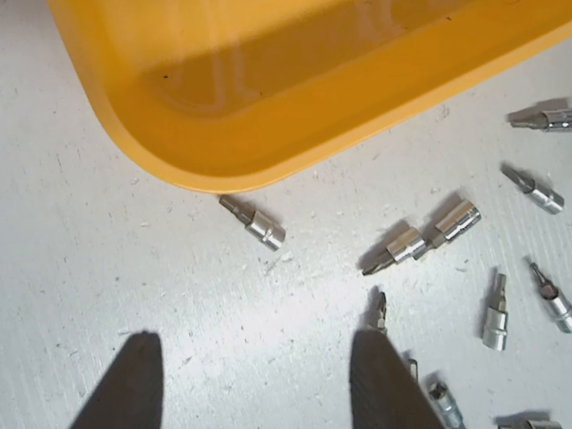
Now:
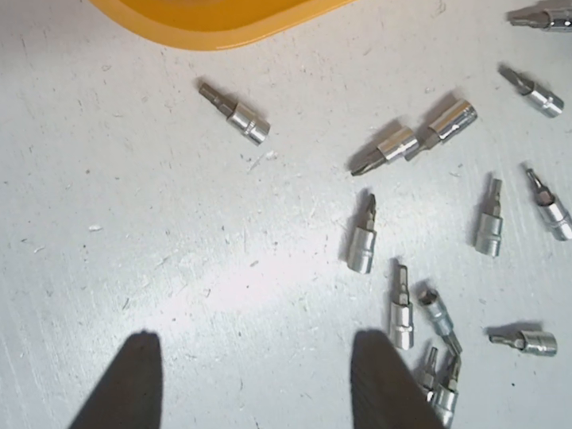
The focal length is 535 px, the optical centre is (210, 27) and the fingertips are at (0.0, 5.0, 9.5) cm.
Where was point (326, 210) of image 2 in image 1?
[338, 307]
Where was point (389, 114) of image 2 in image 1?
[397, 215]
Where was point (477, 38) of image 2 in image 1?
[479, 139]
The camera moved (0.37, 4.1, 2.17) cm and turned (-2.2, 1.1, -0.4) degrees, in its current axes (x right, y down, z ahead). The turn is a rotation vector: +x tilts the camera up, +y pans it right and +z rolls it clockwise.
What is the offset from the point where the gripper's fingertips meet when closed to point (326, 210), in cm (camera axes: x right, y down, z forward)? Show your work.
Same point in image 1: (338, 307)
Lens distortion: small, but non-square pixels can throw off triangulation
Depth by eye ≈ 24.8 cm
Right of the camera ≈ 5.3 cm
Down from the camera ≈ 7.9 cm
From the fingertips = (right, down, depth) − fingertips = (5.3, 7.9, 24.8) − (0.0, 5.0, 9.5) = (5.3, 2.9, 15.3) cm
Would the fingertips close on that exact spot? no
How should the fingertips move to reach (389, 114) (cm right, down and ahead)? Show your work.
Same point in image 1: (397, 215)
Lens distortion: small, but non-square pixels can throw off triangulation
Depth by eye ≈ 25.5 cm
Right of the camera ≈ 8.5 cm
Down from the camera ≈ 3.9 cm
From the fingertips = (right, down, depth) − fingertips = (8.5, 3.9, 25.5) − (0.0, 5.0, 9.5) = (8.5, -1.1, 16.0) cm
Would the fingertips close on that exact spot? no
